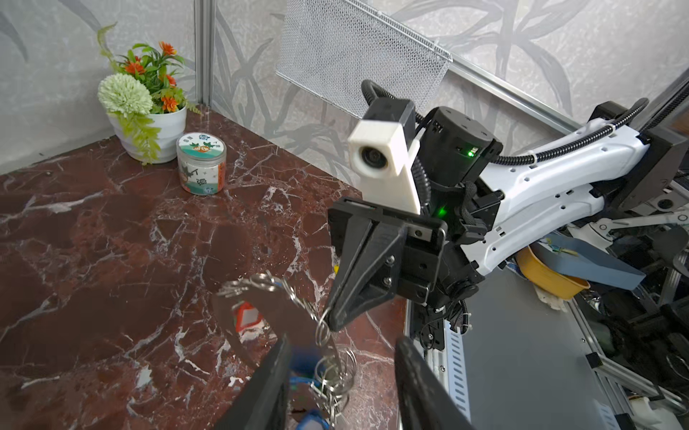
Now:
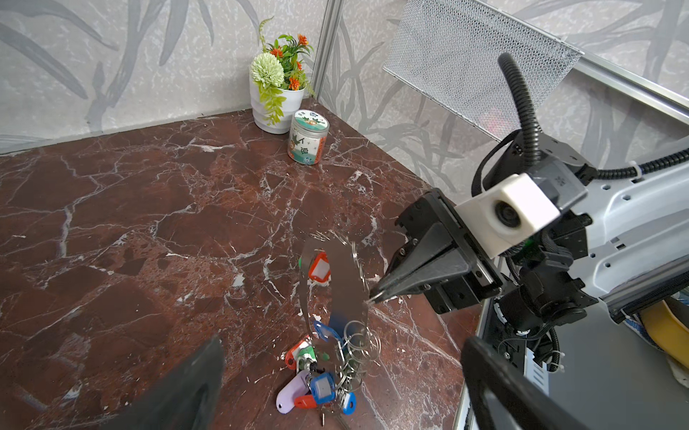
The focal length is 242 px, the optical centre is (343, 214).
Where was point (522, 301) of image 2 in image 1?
[435, 285]
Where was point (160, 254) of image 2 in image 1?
[11, 390]
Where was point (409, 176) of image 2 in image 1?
[326, 178]
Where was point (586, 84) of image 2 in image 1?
[458, 81]
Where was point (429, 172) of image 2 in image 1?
[344, 169]
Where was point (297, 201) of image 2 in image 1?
[204, 246]
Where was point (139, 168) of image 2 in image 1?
out of view
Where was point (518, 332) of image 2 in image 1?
[436, 310]
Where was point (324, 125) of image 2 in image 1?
[220, 148]
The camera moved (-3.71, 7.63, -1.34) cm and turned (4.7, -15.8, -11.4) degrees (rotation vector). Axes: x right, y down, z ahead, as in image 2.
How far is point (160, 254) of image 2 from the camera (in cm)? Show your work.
In image 1: (11, 390)
Lens distortion: small, but non-square pixels can throw off triangulation
Estimated depth ~ 33.6 cm
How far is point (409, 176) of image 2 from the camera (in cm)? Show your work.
In image 1: (326, 178)
Lens distortion: small
Corrected for the turn = (326, 178) rotated by (-4.7, 15.8, 11.4) degrees = (399, 202)
Shift in y = 202 - 176 = 26 px
Pixels from centre = 202 - 214 = -12 px
Depth = (focal length * move down - pixels from centre * move ahead) / shift = (242 * 7.63 - (-12) * (-1.34)) / 26 = (1846.46 - 16.08) / 26 = 1830.38 / 26 = 70.4 cm
